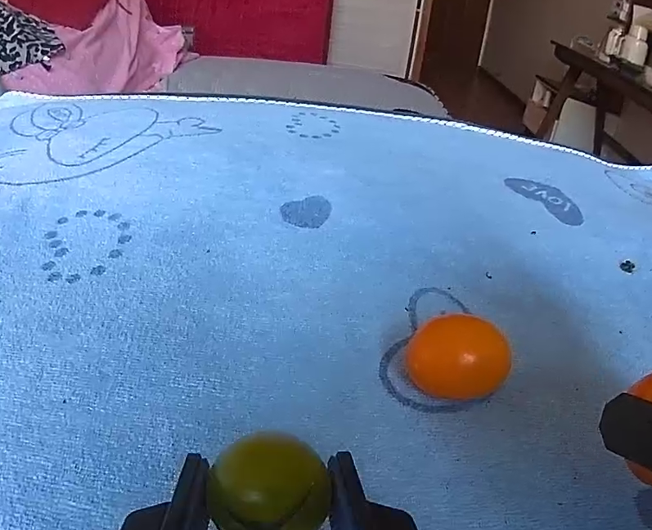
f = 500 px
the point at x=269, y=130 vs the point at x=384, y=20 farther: point at x=384, y=20
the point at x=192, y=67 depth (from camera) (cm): 192
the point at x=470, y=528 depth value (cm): 15
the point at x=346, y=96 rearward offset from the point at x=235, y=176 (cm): 145
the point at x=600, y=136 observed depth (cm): 256
